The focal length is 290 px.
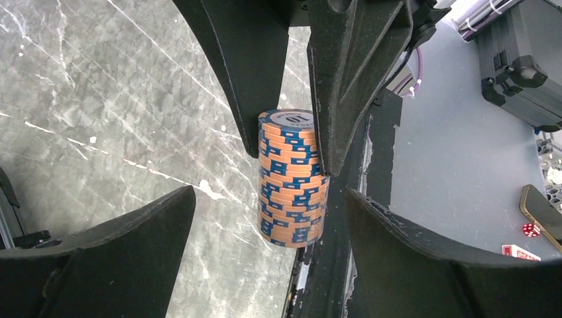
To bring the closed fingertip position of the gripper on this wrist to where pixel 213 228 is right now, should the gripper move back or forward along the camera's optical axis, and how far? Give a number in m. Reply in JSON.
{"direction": "forward", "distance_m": 0.167}

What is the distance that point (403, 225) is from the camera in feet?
0.312

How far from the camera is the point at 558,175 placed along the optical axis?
623mm

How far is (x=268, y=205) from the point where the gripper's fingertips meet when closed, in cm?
0.6

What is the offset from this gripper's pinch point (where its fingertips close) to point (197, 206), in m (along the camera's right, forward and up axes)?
(-0.086, 0.169, -0.033)

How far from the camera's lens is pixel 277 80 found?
0.163 m

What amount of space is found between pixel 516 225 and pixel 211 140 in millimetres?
557

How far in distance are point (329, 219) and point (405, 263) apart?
29.9 centimetres

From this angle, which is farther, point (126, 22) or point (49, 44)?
point (126, 22)

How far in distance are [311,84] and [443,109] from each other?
0.540m

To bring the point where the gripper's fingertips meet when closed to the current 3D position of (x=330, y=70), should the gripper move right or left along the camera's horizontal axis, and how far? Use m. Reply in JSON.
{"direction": "right", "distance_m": 0.024}

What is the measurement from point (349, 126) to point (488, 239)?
484mm

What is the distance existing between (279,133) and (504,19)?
782 mm

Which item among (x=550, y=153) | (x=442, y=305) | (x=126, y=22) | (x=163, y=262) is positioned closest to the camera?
(x=442, y=305)

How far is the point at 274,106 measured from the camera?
0.165 metres

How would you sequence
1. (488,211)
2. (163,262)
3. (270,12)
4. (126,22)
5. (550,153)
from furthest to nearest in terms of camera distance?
(550,153) > (488,211) > (126,22) > (270,12) > (163,262)

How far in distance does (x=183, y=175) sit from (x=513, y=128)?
701 mm

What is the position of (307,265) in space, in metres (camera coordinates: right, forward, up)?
(0.033, 0.341, -0.126)

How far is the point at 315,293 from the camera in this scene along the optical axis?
333mm

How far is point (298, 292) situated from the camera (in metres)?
0.325

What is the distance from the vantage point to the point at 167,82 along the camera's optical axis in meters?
0.357

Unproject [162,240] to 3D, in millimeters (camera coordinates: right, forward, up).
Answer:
(-46, 111, -31)

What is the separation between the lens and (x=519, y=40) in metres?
0.588

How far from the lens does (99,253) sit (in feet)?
0.238

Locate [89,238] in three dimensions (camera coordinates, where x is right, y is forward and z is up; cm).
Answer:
(-5.4, 8.1, -2.2)

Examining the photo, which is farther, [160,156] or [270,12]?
[160,156]

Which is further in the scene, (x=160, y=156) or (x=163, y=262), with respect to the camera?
(x=160, y=156)
